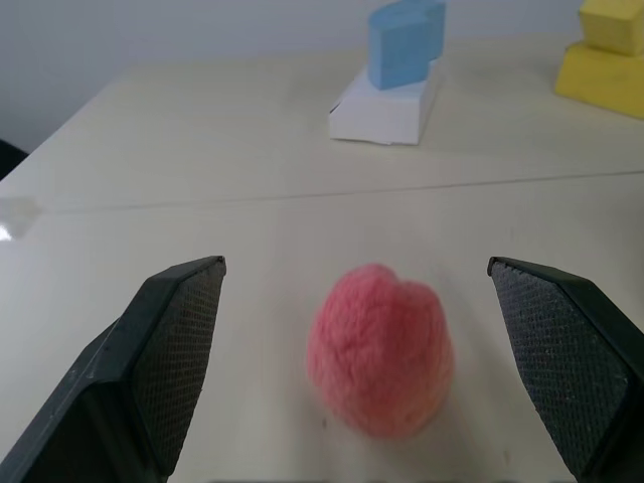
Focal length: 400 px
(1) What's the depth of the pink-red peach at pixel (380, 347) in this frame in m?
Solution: 0.134
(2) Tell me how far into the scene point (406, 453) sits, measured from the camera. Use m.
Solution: 0.155
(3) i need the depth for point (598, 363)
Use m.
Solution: 0.063
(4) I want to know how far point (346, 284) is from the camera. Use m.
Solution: 0.151
